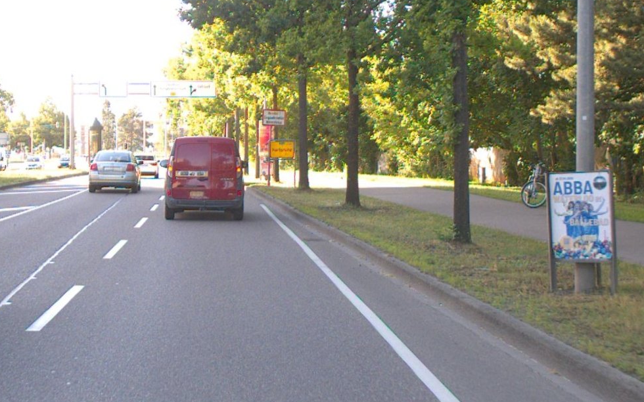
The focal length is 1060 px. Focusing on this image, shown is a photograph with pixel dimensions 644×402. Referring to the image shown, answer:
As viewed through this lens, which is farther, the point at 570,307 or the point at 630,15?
the point at 630,15

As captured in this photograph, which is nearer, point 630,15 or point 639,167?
point 630,15

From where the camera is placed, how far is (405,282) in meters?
12.7

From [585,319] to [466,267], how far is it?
3.76 meters

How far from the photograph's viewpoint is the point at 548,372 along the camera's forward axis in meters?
7.65

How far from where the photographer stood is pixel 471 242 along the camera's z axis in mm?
15841

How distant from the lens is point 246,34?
37801 mm

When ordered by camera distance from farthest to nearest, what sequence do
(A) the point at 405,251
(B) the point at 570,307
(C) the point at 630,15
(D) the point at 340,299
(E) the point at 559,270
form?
1. (C) the point at 630,15
2. (A) the point at 405,251
3. (E) the point at 559,270
4. (D) the point at 340,299
5. (B) the point at 570,307

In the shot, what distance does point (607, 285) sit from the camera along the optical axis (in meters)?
11.4

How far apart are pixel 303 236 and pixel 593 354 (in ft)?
37.2

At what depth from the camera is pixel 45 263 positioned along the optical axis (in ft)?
45.4

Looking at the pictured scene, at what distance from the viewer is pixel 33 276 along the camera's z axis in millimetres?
12410

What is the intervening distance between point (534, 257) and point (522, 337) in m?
5.23

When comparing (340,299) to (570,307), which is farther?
(340,299)

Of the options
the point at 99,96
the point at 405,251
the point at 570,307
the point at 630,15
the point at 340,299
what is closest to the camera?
the point at 570,307

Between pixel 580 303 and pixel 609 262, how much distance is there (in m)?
3.33

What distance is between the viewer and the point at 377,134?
232ft

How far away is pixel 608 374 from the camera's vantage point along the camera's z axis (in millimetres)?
7091

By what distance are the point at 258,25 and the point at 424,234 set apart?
20.0 metres

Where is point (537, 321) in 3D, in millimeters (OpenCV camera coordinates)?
(1765, 938, 8924)

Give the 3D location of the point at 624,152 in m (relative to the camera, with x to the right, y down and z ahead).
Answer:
(10.48, -1.63, 37.73)

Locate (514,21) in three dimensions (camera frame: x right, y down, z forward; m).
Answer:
(6.58, -5.86, 36.63)

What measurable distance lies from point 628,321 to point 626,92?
93.8 feet
